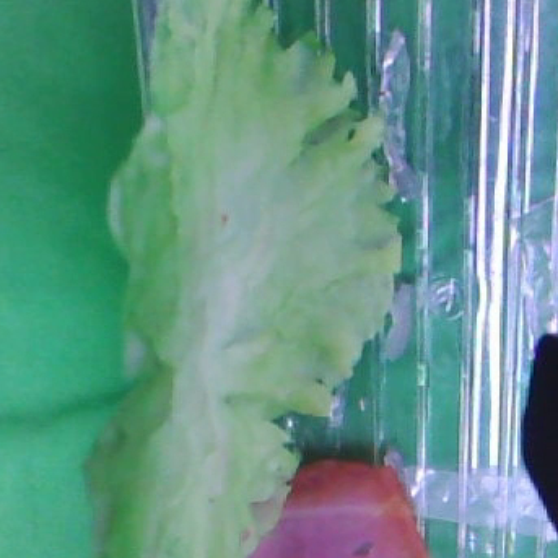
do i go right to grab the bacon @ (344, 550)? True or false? True.
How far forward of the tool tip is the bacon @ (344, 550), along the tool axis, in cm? 5.5 cm.
